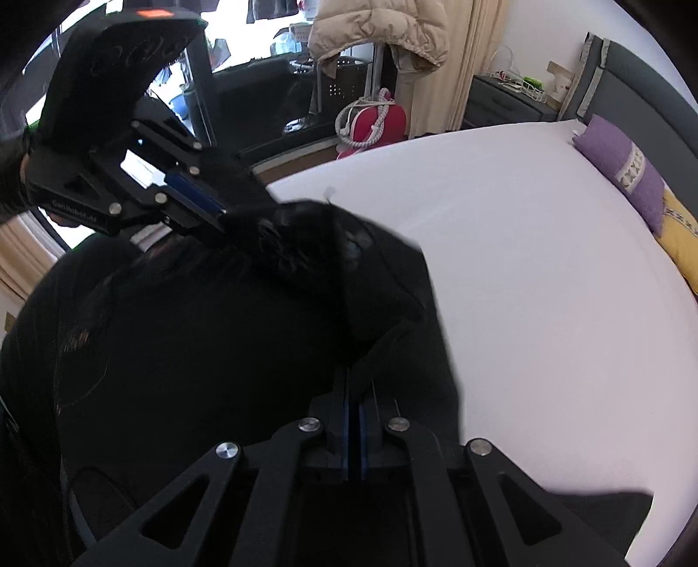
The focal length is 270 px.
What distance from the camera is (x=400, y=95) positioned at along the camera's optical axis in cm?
117.0

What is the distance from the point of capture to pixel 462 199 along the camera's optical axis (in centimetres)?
29.1

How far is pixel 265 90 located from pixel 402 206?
1.397 meters

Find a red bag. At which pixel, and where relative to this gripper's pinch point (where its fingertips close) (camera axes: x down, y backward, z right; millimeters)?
[374,124], offset (-1011, -1109, 129)

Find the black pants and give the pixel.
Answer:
[374, 284]

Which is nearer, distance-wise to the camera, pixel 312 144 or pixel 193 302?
pixel 193 302

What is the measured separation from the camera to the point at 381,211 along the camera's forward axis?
26.8 cm

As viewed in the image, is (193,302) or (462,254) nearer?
(193,302)

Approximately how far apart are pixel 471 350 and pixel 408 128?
5.655 ft

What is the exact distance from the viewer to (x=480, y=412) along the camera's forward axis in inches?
6.98

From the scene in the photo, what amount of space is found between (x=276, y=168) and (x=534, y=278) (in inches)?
63.72

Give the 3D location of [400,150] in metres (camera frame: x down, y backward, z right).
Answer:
(-0.217, -0.335, 0.070)

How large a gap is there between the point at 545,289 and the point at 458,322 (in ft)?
0.412

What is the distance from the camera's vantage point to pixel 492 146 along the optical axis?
385 millimetres

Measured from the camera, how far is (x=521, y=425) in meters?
0.171

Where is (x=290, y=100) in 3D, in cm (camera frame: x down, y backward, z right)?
(-116.9, -120.4, -35.0)

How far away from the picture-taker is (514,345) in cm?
20.5

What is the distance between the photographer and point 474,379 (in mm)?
190

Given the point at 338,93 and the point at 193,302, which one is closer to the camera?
the point at 193,302
